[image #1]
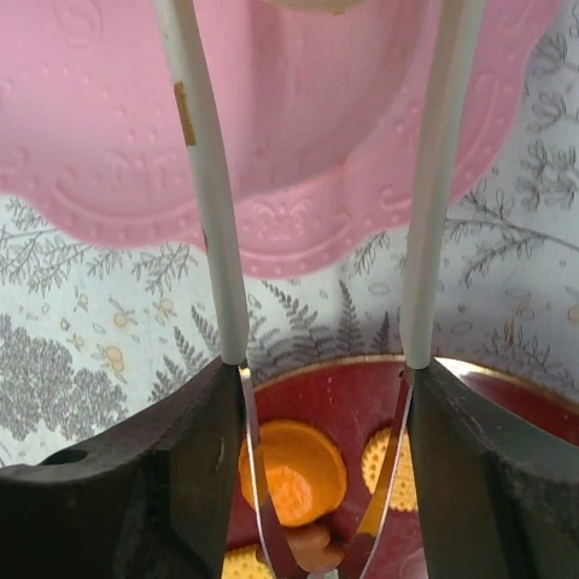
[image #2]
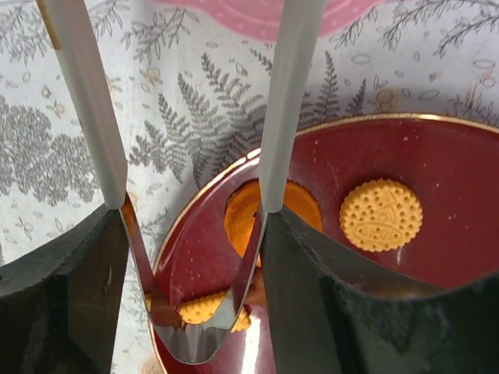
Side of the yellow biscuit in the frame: right.
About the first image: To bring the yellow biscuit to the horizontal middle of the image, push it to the left.
